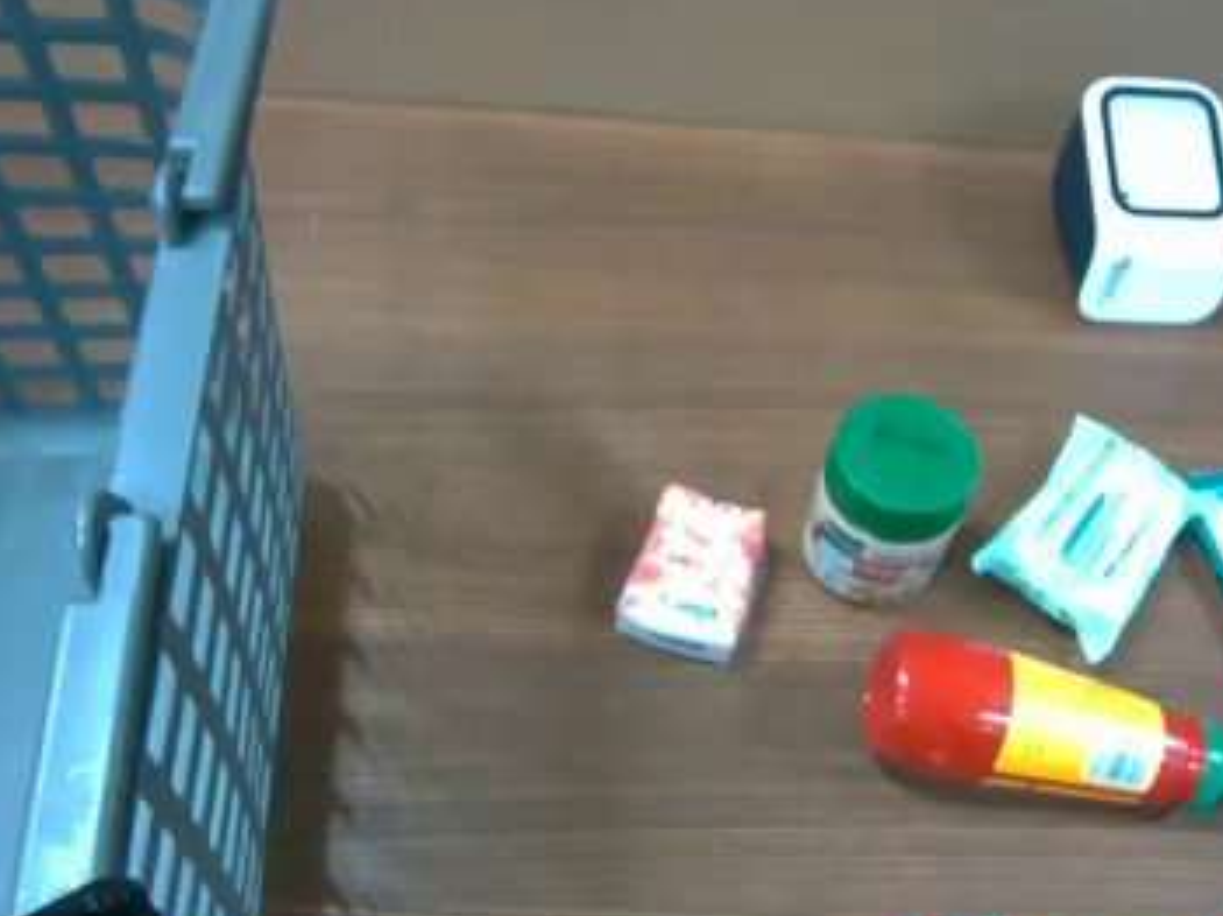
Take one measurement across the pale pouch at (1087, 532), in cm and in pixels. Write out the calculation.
Real size ~ 6.8 cm
Endpoints: (1034, 493), (1149, 579)
Apparent size = sqrt((1149 - 1034)**2 + (579 - 493)**2) = 144 px
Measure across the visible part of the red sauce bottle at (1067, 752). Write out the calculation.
Real size ~ 5.1 cm
Endpoints: (1057, 795), (1087, 676)
Apparent size = sqrt((1087 - 1057)**2 + (795 - 676)**2) = 123 px
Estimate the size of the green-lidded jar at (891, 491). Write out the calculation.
Real size ~ 9.8 cm
Endpoints: (839, 595), (935, 404)
Apparent size = sqrt((935 - 839)**2 + (595 - 404)**2) = 214 px
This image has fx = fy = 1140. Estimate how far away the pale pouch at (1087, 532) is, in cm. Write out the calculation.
Depth = focal length * real size / apparent size = 1140 * 6.8 / 144 = 53.8 cm
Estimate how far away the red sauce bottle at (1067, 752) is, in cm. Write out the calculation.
Depth = focal length * real size / apparent size = 1140 * 5.1 / 123 = 47.3 cm
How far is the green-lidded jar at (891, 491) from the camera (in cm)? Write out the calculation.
Depth = focal length * real size / apparent size = 1140 * 9.8 / 214 = 52.2 cm
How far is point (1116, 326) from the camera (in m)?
0.671
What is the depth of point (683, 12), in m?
0.672
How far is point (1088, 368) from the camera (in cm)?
64.9
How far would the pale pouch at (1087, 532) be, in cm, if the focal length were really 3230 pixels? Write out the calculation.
Depth = focal length * real size / apparent size = 3230 * 6.8 / 144 = 152.5 cm
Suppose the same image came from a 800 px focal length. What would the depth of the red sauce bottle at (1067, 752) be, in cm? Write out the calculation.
Depth = focal length * real size / apparent size = 800 * 5.1 / 123 = 33.2 cm
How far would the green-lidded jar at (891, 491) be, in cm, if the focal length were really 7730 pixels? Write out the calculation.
Depth = focal length * real size / apparent size = 7730 * 9.8 / 214 = 354.0 cm
